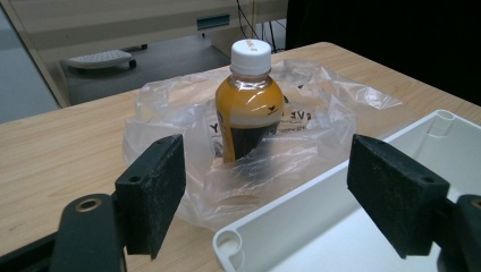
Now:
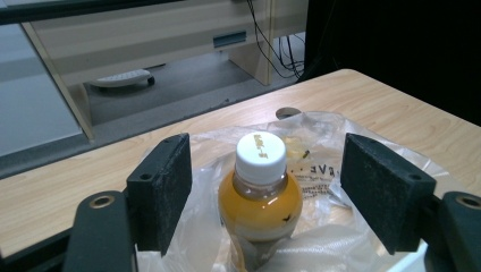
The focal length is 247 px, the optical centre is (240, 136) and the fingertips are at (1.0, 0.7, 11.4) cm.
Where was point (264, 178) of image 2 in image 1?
[255, 68]
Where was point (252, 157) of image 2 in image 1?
[245, 50]
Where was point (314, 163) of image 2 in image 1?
[294, 109]
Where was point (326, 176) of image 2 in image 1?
[304, 121]
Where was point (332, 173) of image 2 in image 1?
[310, 118]
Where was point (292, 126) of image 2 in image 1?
[275, 73]
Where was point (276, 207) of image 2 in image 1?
[263, 97]
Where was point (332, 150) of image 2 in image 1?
[310, 98]
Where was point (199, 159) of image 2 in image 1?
[193, 99]
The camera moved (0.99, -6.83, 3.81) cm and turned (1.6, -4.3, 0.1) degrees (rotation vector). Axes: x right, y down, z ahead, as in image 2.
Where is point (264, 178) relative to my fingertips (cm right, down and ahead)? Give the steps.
In image 1: (255, 68)
Lens distortion: small
With the camera's turn undone = (255, 68) rotated by (-1.6, 4.3, -0.1) degrees = (273, 75)
Shift in y = 75 - 178 = -103 px
Pixels from centre = 75 - 136 = -61 px
Depth = (focal length * move down - pixels from centre * move ahead) / shift = (247 * (-6.83) - (-61) * 3.81) / (-103) = (-1687.01 - (-232.41)) / (-103) = -1454.6 / (-103) = 14.1 cm
Right of the camera = (x - centre x) * depth / focal length = (264 - 240) * 14.1 / 247 = 1.4 cm
Down from the camera = (y - centre y) * depth / focal length = (178 - 136) * 14.1 / 247 = 2.4 cm
Offset = (right, down, depth) - fingertips = (1.4, 2.4, 14.1) - (1.0, 0.7, 11.4) = (0.4, 1.7, 2.7) cm
Between the fingers? no
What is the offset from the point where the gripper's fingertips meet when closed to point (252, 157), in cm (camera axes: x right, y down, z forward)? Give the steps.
In image 1: (245, 50)
Lens distortion: small
With the camera's turn undone = (245, 50) rotated by (-1.6, 4.3, -0.1) degrees = (263, 57)
Shift in y = 57 - 157 = -100 px
Pixels from centre = 57 - 136 = -79 px
Depth = (focal length * move down - pixels from centre * move ahead) / shift = (247 * (-6.83) - (-79) * 3.81) / (-100) = (-1687.01 - (-300.99)) / (-100) = -1386.02 / (-100) = 13.9 cm
Right of the camera = (x - centre x) * depth / focal length = (252 - 240) * 13.9 / 247 = 0.7 cm
Down from the camera = (y - centre y) * depth / focal length = (157 - 136) * 13.9 / 247 = 1.2 cm
Offset = (right, down, depth) - fingertips = (0.7, 1.2, 13.9) - (1.0, 0.7, 11.4) = (-0.3, 0.5, 2.5) cm
Between the fingers? no
